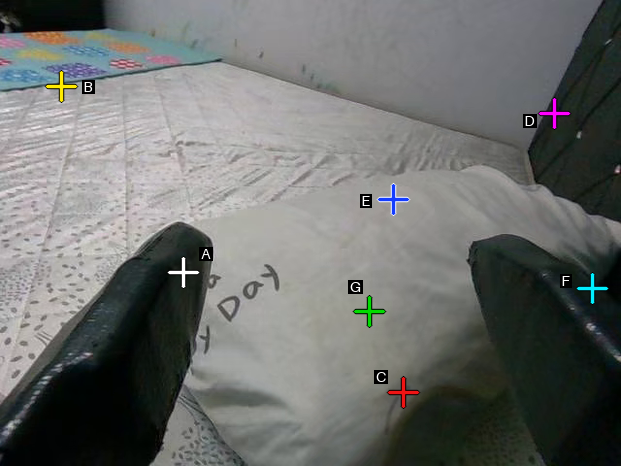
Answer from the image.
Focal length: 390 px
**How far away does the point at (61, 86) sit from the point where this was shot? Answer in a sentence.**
The camera depth at the point at (61, 86) is 39.4in.

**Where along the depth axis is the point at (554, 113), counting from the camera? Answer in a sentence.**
The point at (554, 113) lies at roughly 42.1in from the camera.

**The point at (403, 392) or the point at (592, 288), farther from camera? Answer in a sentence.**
Between the point at (403, 392) and the point at (592, 288), the one lying at greater depth is the point at (403, 392).

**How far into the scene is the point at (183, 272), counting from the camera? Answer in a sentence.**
The point at (183, 272) has a depth from the camera of 3.1in.

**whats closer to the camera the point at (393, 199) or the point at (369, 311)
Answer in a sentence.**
Comparing how far the point at (393, 199) and the point at (369, 311) are from the camera, the nearer is the point at (369, 311).

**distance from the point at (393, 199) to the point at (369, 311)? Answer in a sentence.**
The estimated distance from the point at (369, 311) to the point at (393, 199) is 6.8in.

